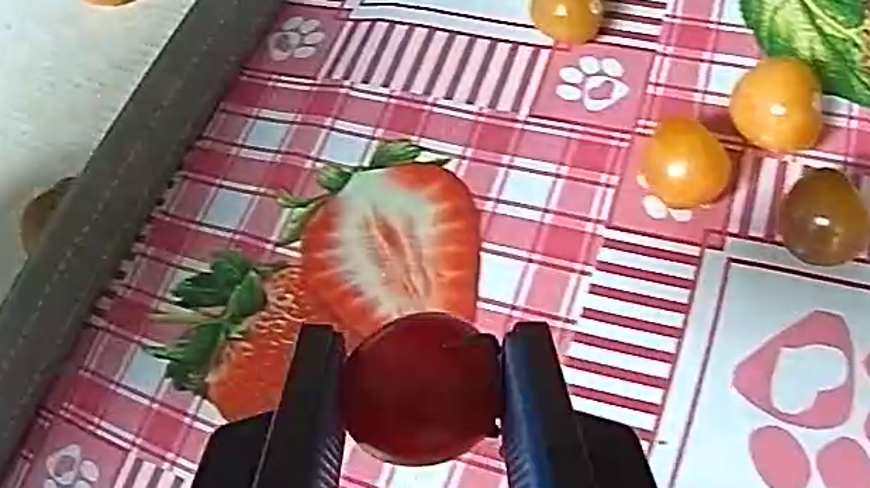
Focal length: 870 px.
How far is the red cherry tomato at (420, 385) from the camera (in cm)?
12.8
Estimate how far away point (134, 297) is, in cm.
23.4
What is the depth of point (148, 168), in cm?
24.0
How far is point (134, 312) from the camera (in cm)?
23.1
